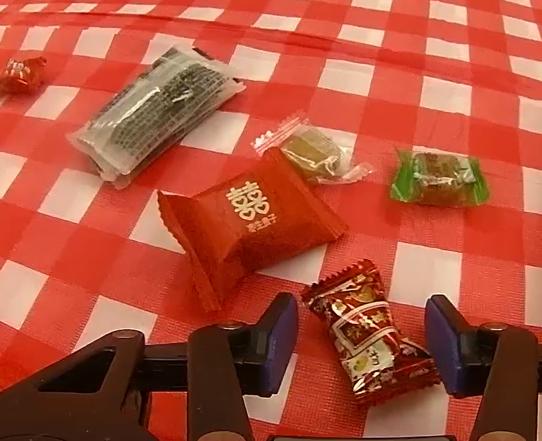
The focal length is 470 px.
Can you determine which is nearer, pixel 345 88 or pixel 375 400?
pixel 375 400

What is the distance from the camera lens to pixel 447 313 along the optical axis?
113 mm

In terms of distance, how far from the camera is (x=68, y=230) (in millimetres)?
205

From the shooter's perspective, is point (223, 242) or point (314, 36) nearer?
point (223, 242)

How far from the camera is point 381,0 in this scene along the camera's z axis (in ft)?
1.013

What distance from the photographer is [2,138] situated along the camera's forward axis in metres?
0.246

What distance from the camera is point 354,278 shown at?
0.555 ft

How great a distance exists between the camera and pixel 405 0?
30.8 centimetres

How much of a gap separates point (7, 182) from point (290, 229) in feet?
0.515

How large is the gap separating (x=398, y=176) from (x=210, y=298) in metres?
0.093

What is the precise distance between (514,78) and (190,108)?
0.609 feet

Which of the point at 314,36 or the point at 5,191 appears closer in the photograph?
the point at 5,191

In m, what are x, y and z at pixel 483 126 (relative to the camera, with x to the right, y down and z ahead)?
(0.108, -0.048, 0.225)

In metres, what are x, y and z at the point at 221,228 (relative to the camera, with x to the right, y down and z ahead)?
(-0.017, 0.003, 0.169)

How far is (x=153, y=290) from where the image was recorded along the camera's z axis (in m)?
0.185

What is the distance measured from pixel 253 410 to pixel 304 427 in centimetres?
1.8

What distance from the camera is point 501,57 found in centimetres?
26.2

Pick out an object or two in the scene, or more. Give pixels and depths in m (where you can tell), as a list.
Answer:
- red pillow pack [245, 220]: 0.171 m
- small red candy [19, 75]: 0.260 m
- clear-wrapped brown sweet [314, 154]
- green-wrapped sweet [439, 177]: 0.191 m
- dark red patterned candy [366, 335]: 0.152 m
